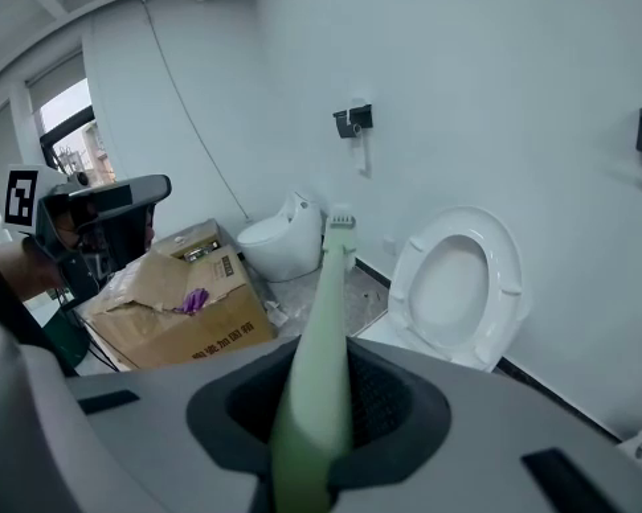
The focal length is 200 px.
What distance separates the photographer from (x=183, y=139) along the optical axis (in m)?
1.322

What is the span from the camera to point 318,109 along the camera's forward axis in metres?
1.105

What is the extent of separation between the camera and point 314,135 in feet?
4.206

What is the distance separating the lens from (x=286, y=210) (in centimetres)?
158.8

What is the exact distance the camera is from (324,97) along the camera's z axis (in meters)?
0.995

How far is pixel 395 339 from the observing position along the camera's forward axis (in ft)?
2.089

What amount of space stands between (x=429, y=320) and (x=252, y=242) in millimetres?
1194

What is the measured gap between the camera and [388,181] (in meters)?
0.923

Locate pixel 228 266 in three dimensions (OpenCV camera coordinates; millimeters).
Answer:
(-530, 61, 1094)

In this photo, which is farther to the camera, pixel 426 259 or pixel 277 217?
pixel 277 217

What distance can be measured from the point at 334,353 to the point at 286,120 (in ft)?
6.359

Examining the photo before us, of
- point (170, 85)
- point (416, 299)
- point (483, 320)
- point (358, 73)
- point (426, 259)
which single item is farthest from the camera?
point (170, 85)

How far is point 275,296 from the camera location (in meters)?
1.501

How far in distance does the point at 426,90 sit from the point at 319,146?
872mm

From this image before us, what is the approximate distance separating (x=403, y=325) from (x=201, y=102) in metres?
2.069

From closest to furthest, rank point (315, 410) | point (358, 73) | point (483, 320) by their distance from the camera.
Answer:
1. point (315, 410)
2. point (483, 320)
3. point (358, 73)

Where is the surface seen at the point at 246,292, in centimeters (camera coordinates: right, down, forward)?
(-36.1, 18.0, 94.6)

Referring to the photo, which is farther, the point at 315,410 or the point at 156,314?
the point at 156,314

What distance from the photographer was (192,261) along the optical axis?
1247mm

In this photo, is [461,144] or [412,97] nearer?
[461,144]

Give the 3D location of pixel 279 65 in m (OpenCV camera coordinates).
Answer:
(-0.346, -1.534, 1.198)

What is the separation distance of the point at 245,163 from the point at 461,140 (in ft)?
5.563

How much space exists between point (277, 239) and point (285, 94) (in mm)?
1227
